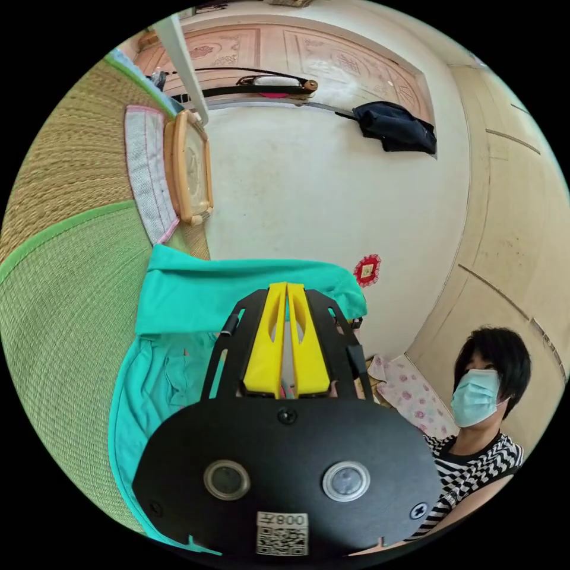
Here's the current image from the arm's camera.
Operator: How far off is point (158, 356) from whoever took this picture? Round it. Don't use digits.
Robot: forty centimetres
